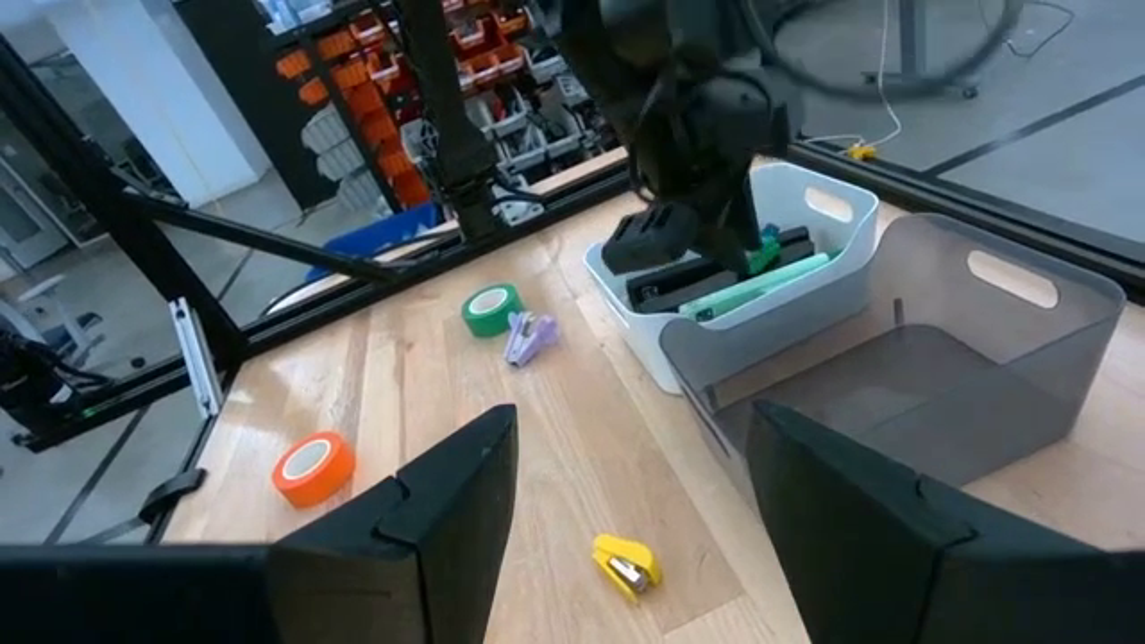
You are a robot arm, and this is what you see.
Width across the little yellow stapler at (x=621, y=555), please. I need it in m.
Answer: 0.025m
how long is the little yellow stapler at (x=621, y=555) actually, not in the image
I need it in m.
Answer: 0.037m
